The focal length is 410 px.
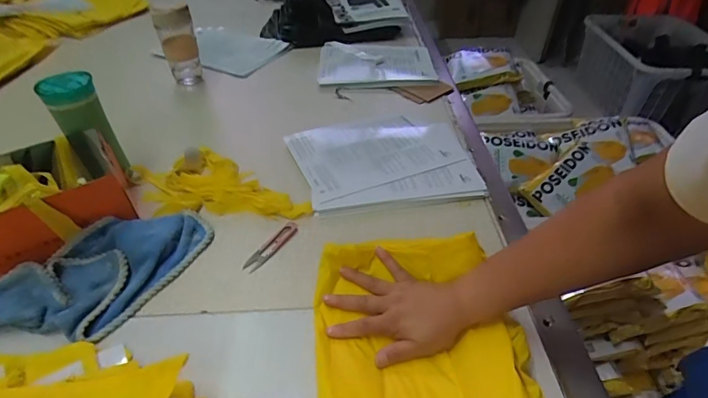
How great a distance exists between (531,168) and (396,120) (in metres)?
0.948

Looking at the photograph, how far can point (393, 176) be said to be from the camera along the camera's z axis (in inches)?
28.60

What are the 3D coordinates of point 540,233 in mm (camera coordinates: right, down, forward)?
(192, 35, 426)

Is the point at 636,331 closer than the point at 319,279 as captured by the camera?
No

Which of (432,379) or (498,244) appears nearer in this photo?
(432,379)

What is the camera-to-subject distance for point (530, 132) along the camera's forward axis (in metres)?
1.873

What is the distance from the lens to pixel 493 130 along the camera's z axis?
1836 mm

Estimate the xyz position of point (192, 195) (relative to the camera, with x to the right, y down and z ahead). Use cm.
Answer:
(-26.4, -0.6, 67.5)

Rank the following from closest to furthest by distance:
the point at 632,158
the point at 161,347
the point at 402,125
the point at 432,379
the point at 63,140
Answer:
the point at 432,379
the point at 161,347
the point at 63,140
the point at 402,125
the point at 632,158

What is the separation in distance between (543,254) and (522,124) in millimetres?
1689

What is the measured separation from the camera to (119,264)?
1.871 ft

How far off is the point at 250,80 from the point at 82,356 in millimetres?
674

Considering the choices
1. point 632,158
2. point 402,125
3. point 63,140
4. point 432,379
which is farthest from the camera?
point 632,158

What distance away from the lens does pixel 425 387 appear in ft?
1.403

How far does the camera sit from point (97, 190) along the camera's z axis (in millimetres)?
576

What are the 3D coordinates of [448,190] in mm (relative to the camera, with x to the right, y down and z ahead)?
(161, -15, 701)

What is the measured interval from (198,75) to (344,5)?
48.9 cm

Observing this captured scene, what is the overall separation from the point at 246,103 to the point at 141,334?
2.062 ft

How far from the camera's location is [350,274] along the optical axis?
1.750ft

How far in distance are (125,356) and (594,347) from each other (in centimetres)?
122.0

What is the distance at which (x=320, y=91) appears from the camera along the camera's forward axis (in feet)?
3.180

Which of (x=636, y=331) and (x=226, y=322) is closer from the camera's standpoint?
(x=226, y=322)

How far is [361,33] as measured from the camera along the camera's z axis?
4.111 feet
